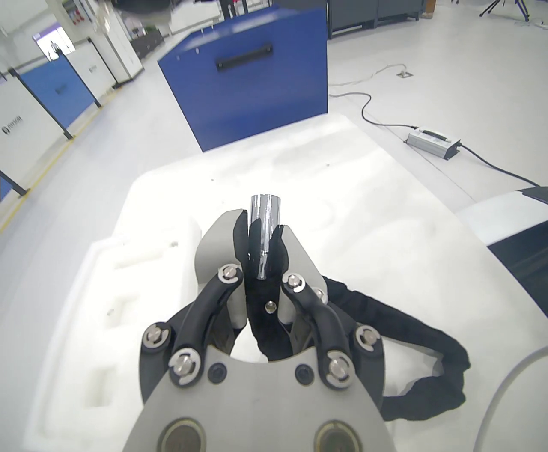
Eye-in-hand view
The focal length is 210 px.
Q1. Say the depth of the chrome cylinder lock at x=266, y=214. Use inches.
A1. 5.0 inches

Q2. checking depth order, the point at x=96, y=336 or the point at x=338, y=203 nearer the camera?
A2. The point at x=96, y=336

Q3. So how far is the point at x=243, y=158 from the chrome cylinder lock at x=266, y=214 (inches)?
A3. 16.2 inches

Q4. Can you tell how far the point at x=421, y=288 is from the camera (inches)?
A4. 9.1 inches

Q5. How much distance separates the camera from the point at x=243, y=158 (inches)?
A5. 19.7 inches

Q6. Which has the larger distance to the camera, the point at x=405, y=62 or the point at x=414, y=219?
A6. The point at x=405, y=62

